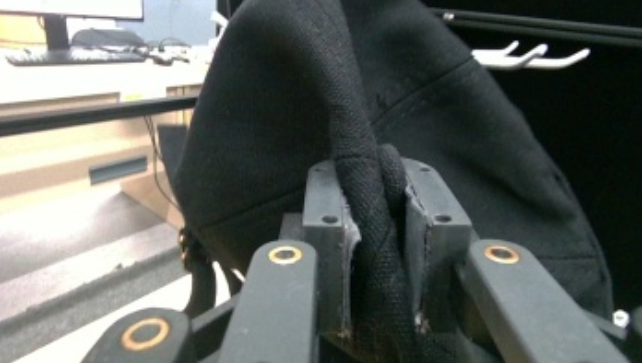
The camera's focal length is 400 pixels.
<question>Need to know how much deeper the spot at (23, 166) is than the spot at (530, 76). I need it in m.</question>
<answer>0.20m.</answer>
<question>How far off is the spot at (43, 225) from whoever took this picture in m?</question>
<answer>1.77m.</answer>
<question>Can you tell how far the spot at (17, 345) is from the camera in m?</question>
<answer>1.21m.</answer>
<question>the camera and the spot at (10, 43) more than 0.9m apart? (Y/N)</question>
<answer>Y.</answer>
<question>From where this photo was taken, how far away is the spot at (118, 238) in m?</question>
<answer>1.75m.</answer>
<question>Is the gap between the camera and the spot at (569, 142) smaller than 0.5m? (Y/N)</question>
<answer>N.</answer>
